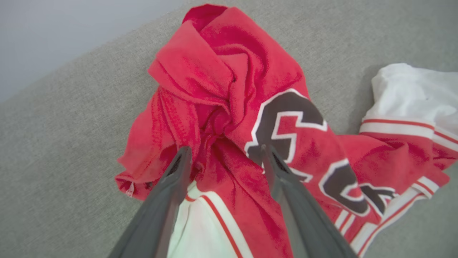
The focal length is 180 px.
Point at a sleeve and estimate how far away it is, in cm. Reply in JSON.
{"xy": [403, 149], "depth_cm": 14.4}
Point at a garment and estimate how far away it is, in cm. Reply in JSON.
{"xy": [349, 173], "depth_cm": 10.5}
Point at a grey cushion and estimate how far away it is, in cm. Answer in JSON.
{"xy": [67, 118], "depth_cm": 16.3}
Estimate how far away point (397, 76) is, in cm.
17.9
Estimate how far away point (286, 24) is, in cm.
20.8
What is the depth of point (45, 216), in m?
0.14
